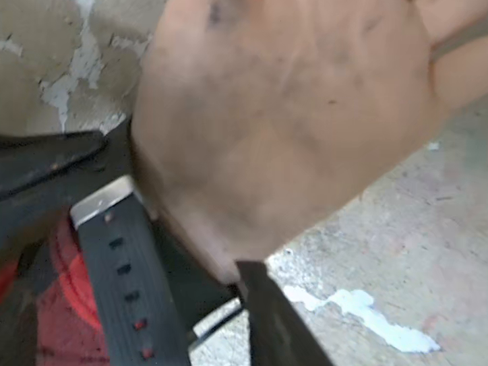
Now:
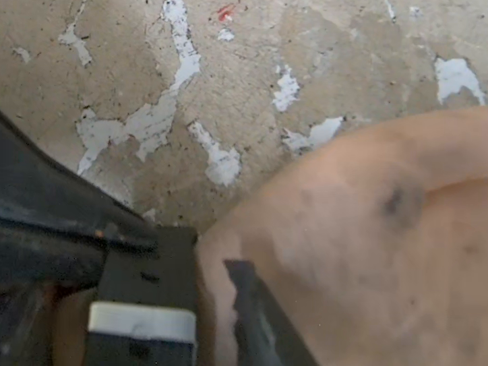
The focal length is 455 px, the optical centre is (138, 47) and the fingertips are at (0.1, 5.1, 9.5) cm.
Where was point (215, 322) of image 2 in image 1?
[154, 165]
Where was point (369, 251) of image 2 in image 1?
[218, 55]
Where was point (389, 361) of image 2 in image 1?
[285, 107]
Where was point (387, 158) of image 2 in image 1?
out of view
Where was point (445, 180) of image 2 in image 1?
out of view
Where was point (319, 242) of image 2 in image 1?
[183, 75]
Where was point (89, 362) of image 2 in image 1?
[84, 242]
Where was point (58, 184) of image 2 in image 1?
[3, 161]
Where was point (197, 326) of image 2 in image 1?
[136, 178]
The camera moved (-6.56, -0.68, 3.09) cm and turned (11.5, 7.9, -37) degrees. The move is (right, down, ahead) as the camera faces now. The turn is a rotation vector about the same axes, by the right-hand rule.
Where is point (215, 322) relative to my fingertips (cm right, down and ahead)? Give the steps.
Match in image 1: (154, 165)
Lens distortion: small
With the camera's turn undone = (154, 165) rotated by (-11.5, -7.9, 37) degrees = (-18, 229)
Parallax in x = -18 - 215 = -233 px
Pixels from centre = -18 - 138 = -156 px
Depth = (focal length × move right - pixels from centre × move ahead) / parallax = (455 × (-6.56) - (-156) × 3.09) / (-233) = (-2984.8 - (-482.04)) / (-233) = -2502.76 / (-233) = 10.7 cm
Right of the camera ≈ 1.8 cm
Down from the camera ≈ 6.1 cm
From the fingertips = (right, down, depth) - fingertips = (1.8, 6.1, 10.7) - (0.1, 5.1, 9.5) = (1.7, 1.0, 1.2) cm
Between the fingers? maybe
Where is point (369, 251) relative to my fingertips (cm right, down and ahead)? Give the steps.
Match in image 1: (218, 55)
Lens distortion: small
With the camera's turn undone = (218, 55) rotated by (-11.5, -7.9, 37) degrees = (110, 169)
Parallax in x = 110 - 369 = -259 px
Pixels from centre = 110 - 138 = -28 px
Depth = (focal length × move right - pixels from centre × move ahead) / parallax = (455 × (-6.56) - (-28) × 3.09) / (-259) = (-2984.8 - (-86.52)) / (-259) = -2898.28 / (-259) = 11.2 cm
Right of the camera ≈ 5.7 cm
Down from the camera ≈ 4.7 cm
From the fingertips = (right, down, depth) - fingertips = (5.7, 4.7, 11.2) - (0.1, 5.1, 9.5) = (5.6, -0.4, 1.7) cm
Between the fingers? no
